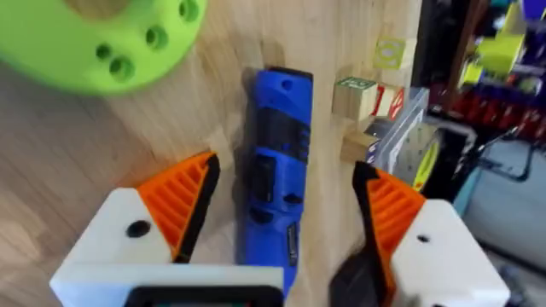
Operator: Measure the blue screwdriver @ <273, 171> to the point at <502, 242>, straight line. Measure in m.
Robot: 3.029
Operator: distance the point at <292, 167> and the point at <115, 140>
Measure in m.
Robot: 0.107
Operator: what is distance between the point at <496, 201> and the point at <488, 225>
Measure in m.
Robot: 0.225
